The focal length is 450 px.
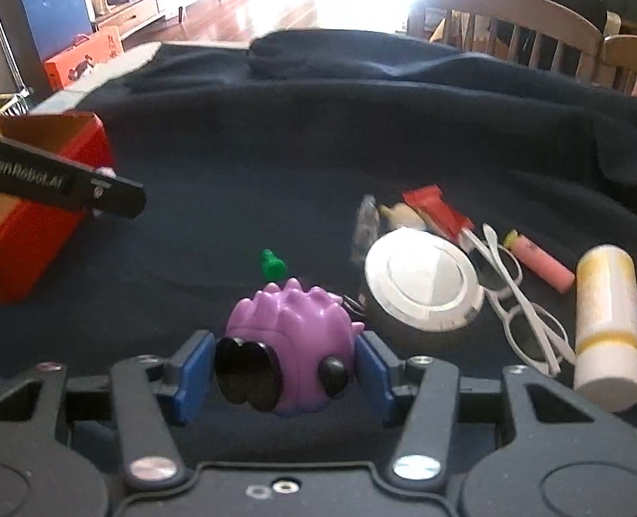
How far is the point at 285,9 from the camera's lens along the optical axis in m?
2.91

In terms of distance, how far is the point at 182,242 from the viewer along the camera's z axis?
0.32m

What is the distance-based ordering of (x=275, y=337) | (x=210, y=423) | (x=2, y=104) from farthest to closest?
(x=2, y=104) → (x=210, y=423) → (x=275, y=337)

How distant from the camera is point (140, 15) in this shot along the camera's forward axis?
2.30 metres

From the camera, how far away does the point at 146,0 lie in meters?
2.30

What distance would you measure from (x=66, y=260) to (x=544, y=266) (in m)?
0.35

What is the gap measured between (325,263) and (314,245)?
1.8 cm

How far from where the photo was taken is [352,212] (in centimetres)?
33.3

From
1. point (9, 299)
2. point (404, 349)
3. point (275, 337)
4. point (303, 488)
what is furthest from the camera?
point (9, 299)

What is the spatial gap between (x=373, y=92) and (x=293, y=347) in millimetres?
292

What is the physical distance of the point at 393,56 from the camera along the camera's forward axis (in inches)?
17.30

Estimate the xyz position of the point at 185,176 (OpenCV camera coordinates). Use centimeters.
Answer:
(-11.5, -7.1, 37.0)

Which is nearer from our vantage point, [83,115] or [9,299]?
[9,299]

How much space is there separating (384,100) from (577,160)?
176 mm

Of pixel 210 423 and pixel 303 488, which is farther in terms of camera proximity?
pixel 210 423

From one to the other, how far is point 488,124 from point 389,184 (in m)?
0.10

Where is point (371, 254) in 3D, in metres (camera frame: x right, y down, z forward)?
(0.031, -0.002, 0.262)

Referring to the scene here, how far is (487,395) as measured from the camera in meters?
0.09

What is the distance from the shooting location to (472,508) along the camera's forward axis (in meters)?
0.05

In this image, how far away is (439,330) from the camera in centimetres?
23.4

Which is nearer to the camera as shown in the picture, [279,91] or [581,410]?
[581,410]

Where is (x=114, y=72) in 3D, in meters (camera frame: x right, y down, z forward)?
(-0.288, -0.263, 0.549)

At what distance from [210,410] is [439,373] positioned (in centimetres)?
17.0
